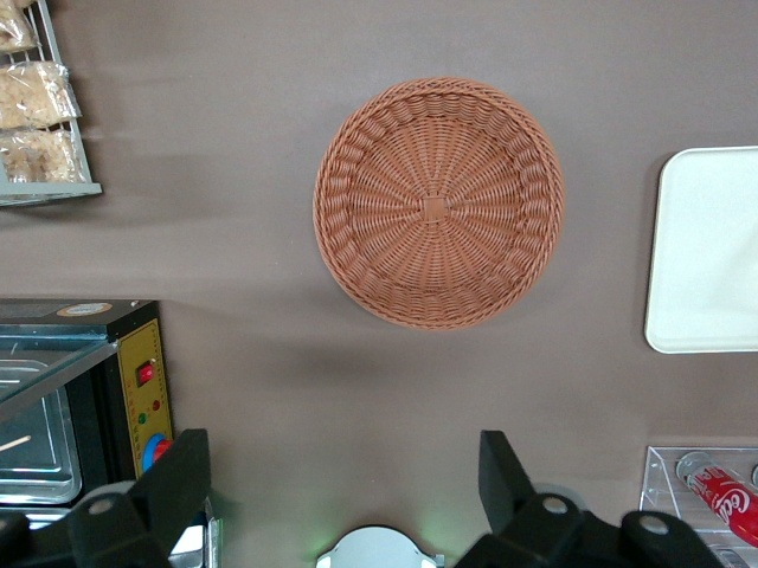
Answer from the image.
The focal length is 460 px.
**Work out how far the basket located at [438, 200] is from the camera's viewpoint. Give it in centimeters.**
57.8 centimeters.

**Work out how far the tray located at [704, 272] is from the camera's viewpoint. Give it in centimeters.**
59.9 centimeters.

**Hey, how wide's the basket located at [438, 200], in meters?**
0.289 meters.

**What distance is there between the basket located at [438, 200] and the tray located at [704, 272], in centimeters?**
36.3 centimeters.

